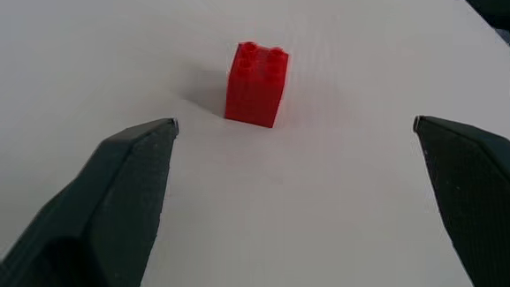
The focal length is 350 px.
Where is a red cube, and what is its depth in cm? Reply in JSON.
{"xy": [256, 86], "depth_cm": 19.5}
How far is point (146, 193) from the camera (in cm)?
7.8
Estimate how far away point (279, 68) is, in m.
0.20
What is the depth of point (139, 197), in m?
0.07
